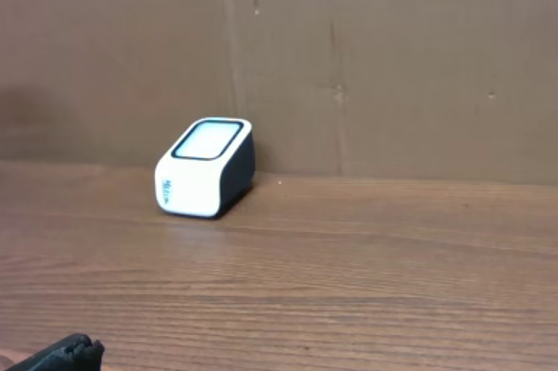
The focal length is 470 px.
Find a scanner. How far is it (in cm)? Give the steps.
Pixel: (203, 168)
Opposite edges: (155, 168), (255, 168)
Span in the image = 255 − 155 = 100 px
Physical span ≈ 12.2 cm
Distance from the camera = focal length × physical span ÷ span in the image = 470 × 12.2 ÷ 100 = 57.3 cm
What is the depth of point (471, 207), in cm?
55.1
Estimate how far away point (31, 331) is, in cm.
39.1
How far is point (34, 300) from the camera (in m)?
0.43
